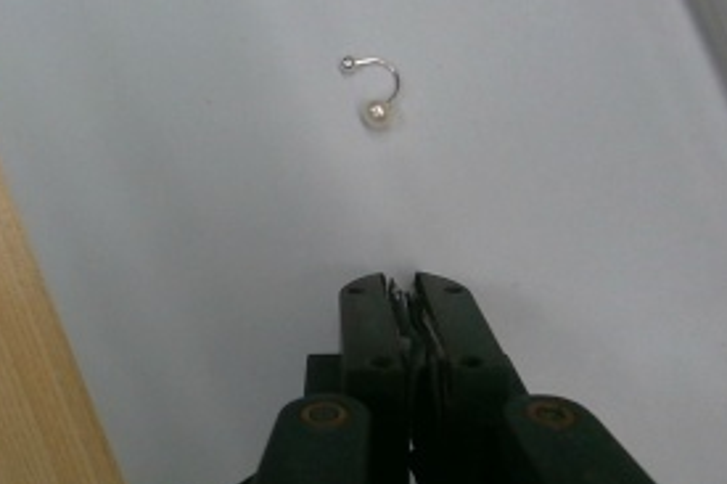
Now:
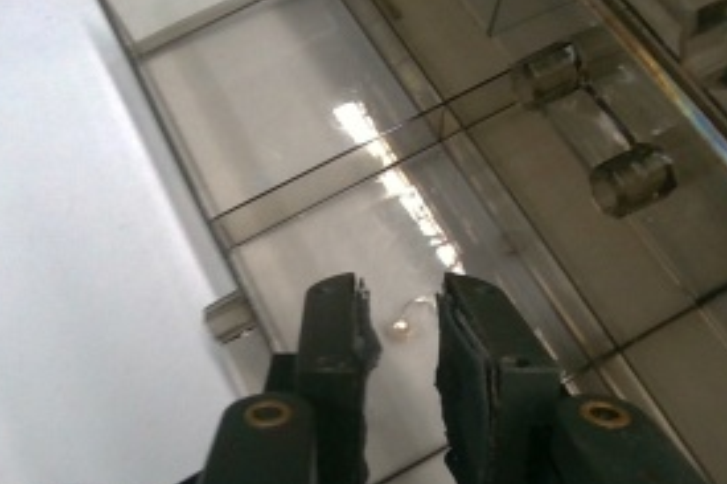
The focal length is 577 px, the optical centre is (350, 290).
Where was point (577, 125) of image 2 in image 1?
moved
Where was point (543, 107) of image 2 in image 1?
moved
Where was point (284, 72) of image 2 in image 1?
out of view
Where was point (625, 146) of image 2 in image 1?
moved
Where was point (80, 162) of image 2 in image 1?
out of view
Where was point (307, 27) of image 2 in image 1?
out of view
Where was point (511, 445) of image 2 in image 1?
on the gripper
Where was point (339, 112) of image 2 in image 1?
out of view
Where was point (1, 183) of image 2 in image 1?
out of view
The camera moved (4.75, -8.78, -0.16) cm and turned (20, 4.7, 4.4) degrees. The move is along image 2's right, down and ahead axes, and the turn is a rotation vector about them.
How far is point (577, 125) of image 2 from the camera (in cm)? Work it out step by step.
In image 1: it moved, so can't triangulate
Estimated depth ≈ 10.4 cm
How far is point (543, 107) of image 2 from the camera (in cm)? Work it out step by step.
In image 1: it moved, so can't triangulate
Estimated depth ≈ 10.7 cm
